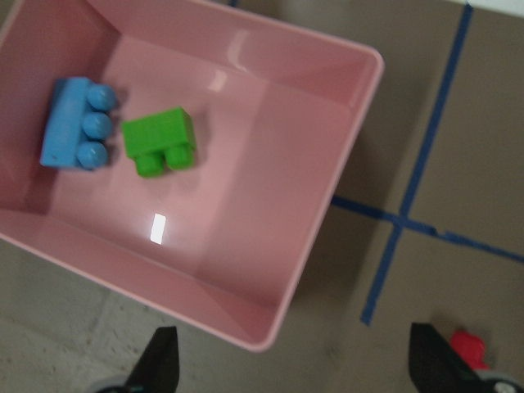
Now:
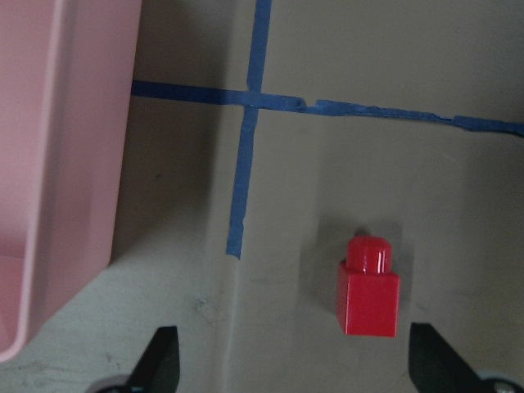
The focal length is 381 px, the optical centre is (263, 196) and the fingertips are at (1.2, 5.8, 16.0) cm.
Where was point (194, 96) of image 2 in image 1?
[362, 211]
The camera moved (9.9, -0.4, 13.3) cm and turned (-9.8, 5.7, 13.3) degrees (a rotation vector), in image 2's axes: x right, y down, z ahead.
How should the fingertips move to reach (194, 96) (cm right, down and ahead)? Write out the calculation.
Match in image 1: (362, 211)
Lens distortion: small
Corrected for the turn = (362, 211) rotated by (9.8, -5.7, -13.3) degrees = (317, 128)
Shift in x = 317 - 194 = 123 px
Pixels from centre = 317 - 263 = 54 px
Depth = (focal length * move right - pixels from centre * move ahead) / shift = (381 * 9.9 - 54 * 13.3) / 123 = (3771.9 - 718.2) / 123 = 3053.7 / 123 = 24.8 cm
Right of the camera = (x - centre x) * depth / focal length = (194 - 263) * 24.8 / 381 = -4.5 cm
Down from the camera = (y - centre y) * depth / focal length = (96 - 196) * 24.8 / 381 = -6.5 cm
Offset = (right, down, depth) - fingertips = (-4.5, -6.5, 24.8) - (1.2, 5.8, 16.0) = (-5.7, -12.3, 8.8) cm
Between the fingers? no
